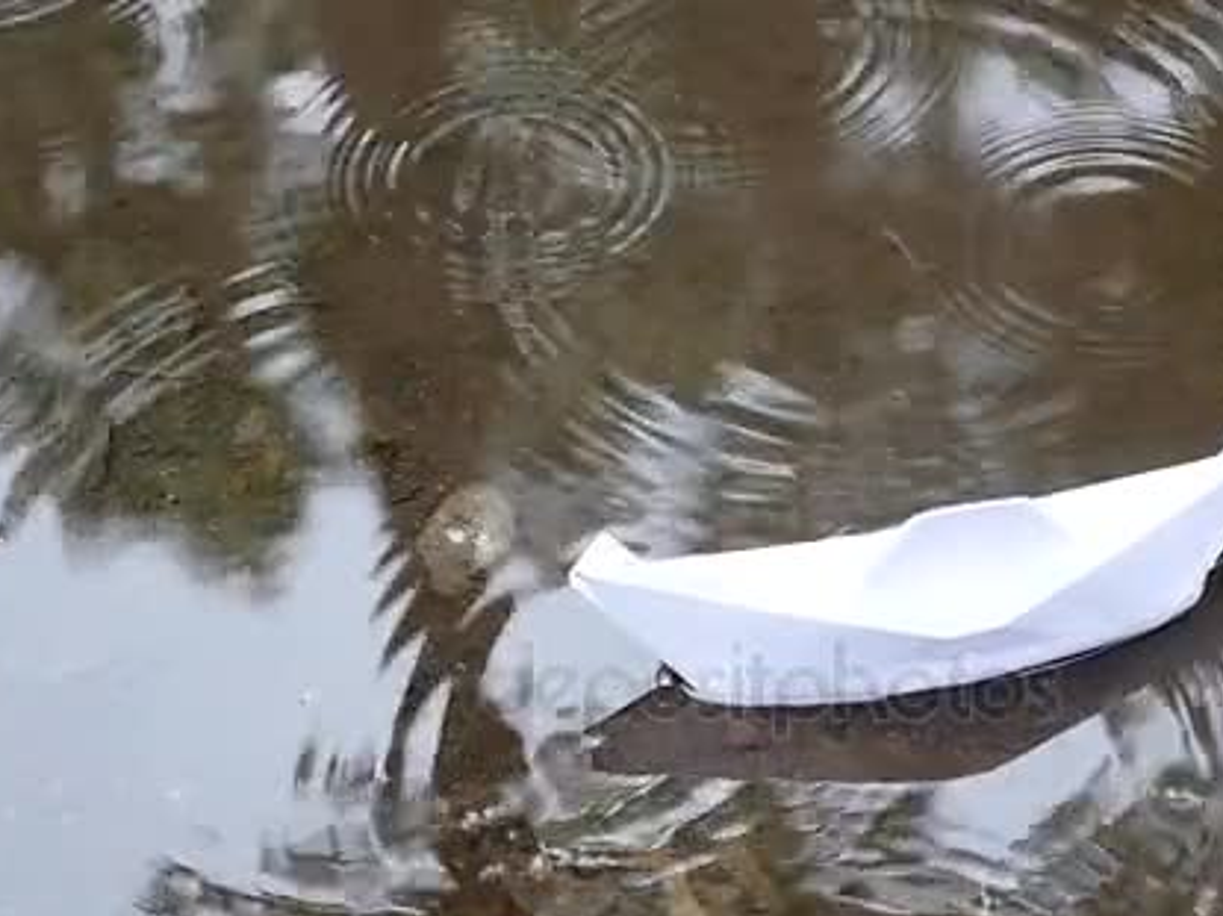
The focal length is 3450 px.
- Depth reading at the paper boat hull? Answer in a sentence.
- The scene depth at the paper boat hull is 35.9 inches.
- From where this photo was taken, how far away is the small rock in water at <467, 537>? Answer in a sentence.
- The small rock in water at <467, 537> lies at roughly 37.8 inches from the camera.
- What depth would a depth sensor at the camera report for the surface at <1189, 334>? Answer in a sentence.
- Along the camera's viewing axis, the surface at <1189, 334> is 38.8 inches out.
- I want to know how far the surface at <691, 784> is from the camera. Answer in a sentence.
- From the lens, the surface at <691, 784> is about 36.2 inches away.
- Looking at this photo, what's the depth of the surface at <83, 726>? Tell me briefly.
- The scene depth at the surface at <83, 726> is 36.9 inches.
